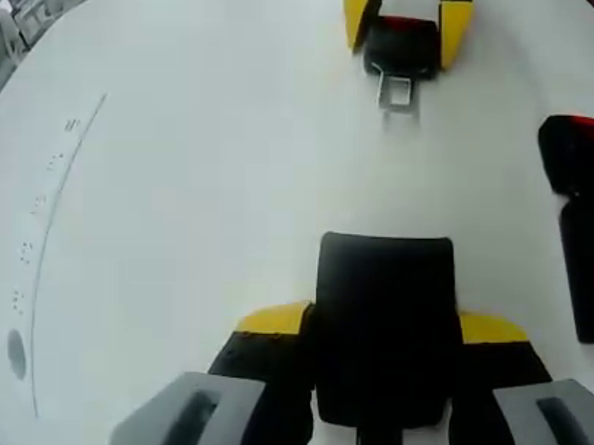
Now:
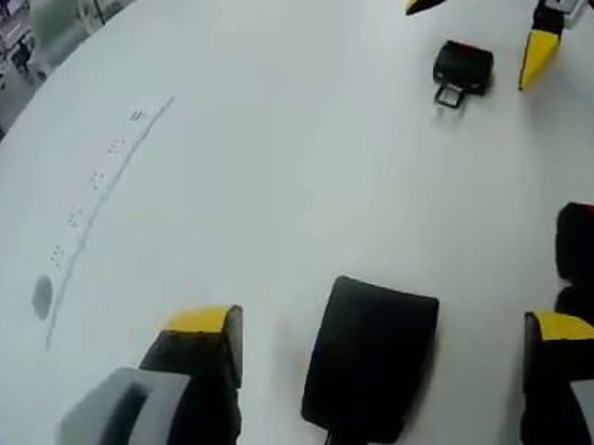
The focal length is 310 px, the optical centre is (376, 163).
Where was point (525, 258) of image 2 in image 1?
[515, 182]
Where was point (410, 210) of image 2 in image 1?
[378, 153]
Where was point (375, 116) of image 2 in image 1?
[320, 66]
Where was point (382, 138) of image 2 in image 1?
[332, 86]
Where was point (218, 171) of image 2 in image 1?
[161, 158]
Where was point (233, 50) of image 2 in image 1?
[160, 35]
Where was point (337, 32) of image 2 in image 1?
out of view
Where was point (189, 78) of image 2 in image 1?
[119, 73]
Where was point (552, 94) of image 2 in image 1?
[501, 23]
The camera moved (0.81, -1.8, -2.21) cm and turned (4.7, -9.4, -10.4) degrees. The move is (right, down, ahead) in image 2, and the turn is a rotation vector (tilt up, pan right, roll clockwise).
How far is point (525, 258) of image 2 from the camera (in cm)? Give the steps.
In image 1: (515, 182)
Lens distortion: too large to triangulate
Estimated depth ≈ 16.9 cm
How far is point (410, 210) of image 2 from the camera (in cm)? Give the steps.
In image 1: (378, 153)
Lens distortion: small
With the camera's turn undone = (378, 153) rotated by (-4.7, 9.4, 10.4) degrees = (429, 184)
Shift in y = 184 - 210 = -26 px
Pixels from centre = 184 - 163 = 21 px
Depth = (focal length * move down - pixels from centre * move ahead) / shift = (310 * (-1.8) - 21 * (-2.21)) / (-26) = (-558 - (-46.41)) / (-26) = -511.59 / (-26) = 19.7 cm
